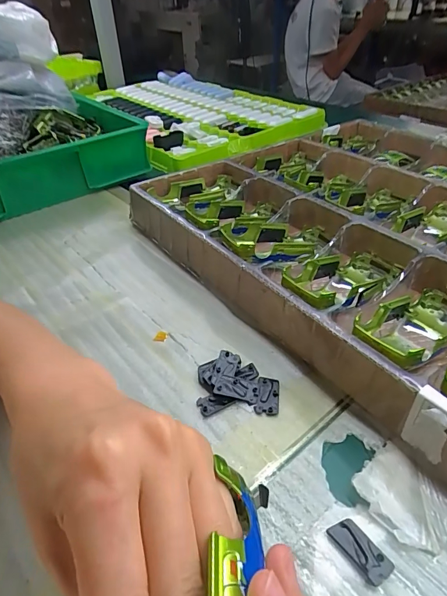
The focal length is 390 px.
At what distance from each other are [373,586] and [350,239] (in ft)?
1.007

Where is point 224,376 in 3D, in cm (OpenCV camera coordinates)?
(0.1, 6.2, 30.8)

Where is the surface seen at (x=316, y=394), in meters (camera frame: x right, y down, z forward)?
(0.073, 0.076, 0.305)

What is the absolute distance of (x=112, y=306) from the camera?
15.52 inches

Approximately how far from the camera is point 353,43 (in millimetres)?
1598

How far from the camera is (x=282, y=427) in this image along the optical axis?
0.928ft

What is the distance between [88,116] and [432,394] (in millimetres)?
747

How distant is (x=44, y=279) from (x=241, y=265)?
8.98 inches

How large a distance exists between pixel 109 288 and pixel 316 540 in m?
0.303

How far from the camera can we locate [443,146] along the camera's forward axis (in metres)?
0.573

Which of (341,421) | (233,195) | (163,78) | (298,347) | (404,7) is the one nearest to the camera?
(341,421)

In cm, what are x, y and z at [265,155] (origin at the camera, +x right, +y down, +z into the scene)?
(6.3, -21.6, 59.0)

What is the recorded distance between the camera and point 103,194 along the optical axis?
2.018ft

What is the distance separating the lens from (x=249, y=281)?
0.351m

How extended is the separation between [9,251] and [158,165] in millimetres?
308

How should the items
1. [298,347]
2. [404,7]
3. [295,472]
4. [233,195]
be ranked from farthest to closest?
[404,7] > [233,195] > [298,347] > [295,472]

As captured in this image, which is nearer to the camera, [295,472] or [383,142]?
[295,472]

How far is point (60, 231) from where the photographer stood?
52.1 cm

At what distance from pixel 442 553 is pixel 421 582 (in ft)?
0.071

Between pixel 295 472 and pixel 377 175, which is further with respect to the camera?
pixel 377 175

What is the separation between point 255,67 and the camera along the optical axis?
7.981 ft

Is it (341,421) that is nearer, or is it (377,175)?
(341,421)

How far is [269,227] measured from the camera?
0.435m
